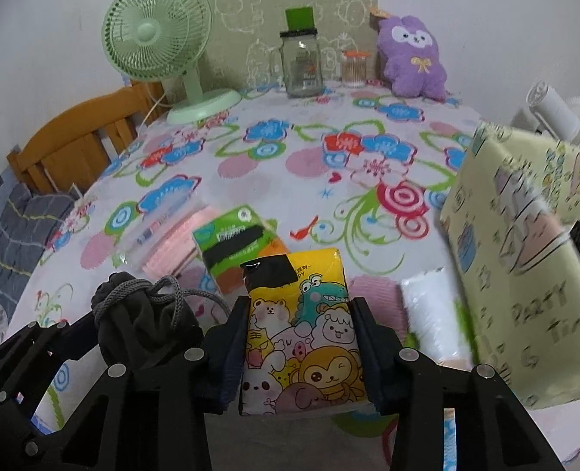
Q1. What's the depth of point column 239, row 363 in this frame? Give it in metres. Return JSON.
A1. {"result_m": 0.085}

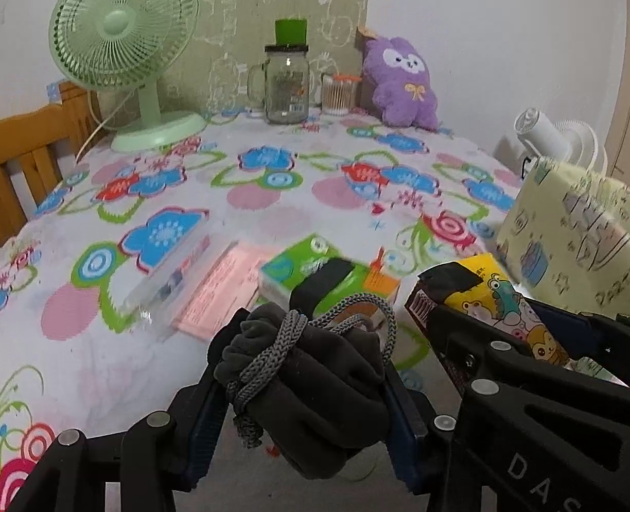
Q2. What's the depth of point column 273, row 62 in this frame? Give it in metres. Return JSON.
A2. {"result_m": 0.445}

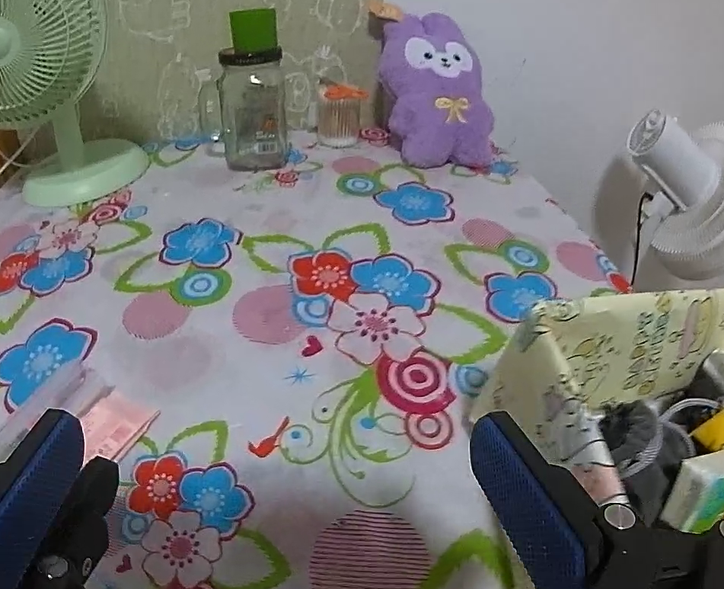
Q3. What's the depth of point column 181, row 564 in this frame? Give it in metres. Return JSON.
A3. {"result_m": 0.189}

